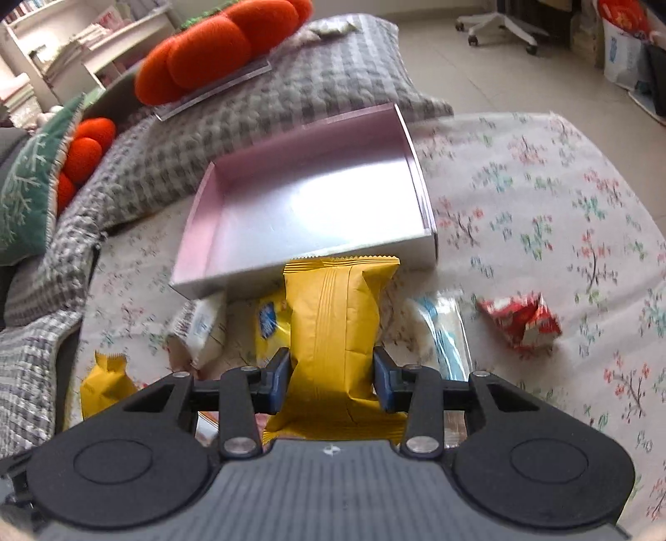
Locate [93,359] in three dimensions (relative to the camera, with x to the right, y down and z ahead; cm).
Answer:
(-33.2, 10.7, 33.2)

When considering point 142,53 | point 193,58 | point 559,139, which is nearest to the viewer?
point 559,139

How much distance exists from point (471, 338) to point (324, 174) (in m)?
0.25

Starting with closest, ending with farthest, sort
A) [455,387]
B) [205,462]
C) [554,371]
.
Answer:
[205,462] < [455,387] < [554,371]

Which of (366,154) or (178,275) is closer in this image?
(178,275)

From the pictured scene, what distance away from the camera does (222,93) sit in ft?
1.43

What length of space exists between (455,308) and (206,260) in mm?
267

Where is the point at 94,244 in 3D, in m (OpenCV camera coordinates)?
(-0.406, -0.067, 0.419)

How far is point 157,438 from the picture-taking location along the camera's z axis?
0.05 m

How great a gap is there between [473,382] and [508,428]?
26mm

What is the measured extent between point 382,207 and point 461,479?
27.9cm

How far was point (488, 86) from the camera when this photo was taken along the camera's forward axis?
89.1 centimetres

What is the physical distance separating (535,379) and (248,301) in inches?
10.30

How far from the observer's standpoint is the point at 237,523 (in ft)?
0.12

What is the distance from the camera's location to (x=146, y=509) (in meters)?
0.03

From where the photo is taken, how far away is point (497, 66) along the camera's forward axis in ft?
3.13

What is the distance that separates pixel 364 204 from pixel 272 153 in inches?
5.85

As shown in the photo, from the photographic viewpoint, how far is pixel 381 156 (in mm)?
334

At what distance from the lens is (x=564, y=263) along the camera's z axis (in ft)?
0.70

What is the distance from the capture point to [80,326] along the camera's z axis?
0.37 m

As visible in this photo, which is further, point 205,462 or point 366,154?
point 366,154

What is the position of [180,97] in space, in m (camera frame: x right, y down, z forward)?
(-0.265, -0.330, 0.430)

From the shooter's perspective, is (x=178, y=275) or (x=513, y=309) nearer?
(x=513, y=309)
